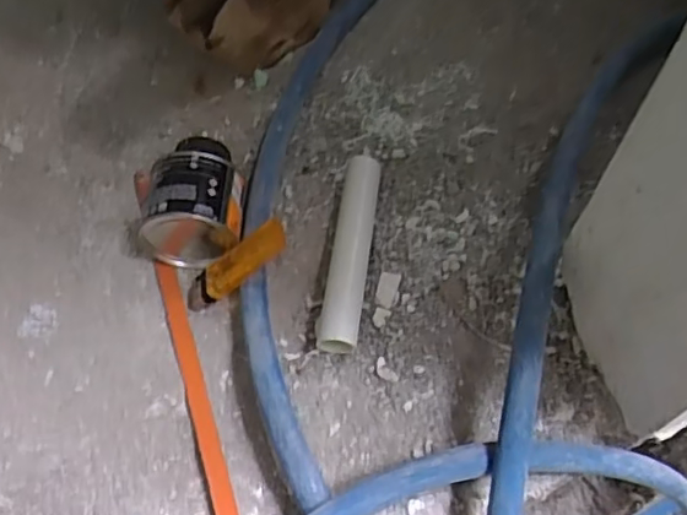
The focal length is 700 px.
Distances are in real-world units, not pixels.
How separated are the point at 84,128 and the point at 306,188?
186mm

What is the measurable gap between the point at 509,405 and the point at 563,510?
211 millimetres

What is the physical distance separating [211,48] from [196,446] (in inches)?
11.90

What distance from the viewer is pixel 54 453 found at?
1.377 feet

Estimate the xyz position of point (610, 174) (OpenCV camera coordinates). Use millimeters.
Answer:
(144, -45, 377)

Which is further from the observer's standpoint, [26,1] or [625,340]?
[26,1]

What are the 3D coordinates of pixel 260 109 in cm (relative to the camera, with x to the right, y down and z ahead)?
(-6.7, -12.0, 56.7)

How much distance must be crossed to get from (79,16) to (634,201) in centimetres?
50.1

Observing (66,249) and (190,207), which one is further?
(66,249)

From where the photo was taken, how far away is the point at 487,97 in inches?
22.96

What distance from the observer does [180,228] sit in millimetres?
499

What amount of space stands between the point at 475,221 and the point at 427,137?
9.0 centimetres

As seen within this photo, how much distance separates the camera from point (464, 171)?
0.54 metres

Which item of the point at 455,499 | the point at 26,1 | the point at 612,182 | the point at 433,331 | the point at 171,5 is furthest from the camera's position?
the point at 26,1

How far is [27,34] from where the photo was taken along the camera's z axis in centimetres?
61.1

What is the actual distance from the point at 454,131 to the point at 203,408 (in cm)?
29.3

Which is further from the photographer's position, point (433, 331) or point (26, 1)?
point (26, 1)

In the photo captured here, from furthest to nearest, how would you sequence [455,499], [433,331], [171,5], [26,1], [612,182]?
1. [26,1]
2. [171,5]
3. [433,331]
4. [455,499]
5. [612,182]

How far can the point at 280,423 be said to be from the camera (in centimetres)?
40.7

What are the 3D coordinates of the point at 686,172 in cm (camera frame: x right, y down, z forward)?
(16.0, -4.0, 32.5)

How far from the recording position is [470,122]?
0.57m

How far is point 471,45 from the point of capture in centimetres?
61.6

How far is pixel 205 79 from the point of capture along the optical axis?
590mm
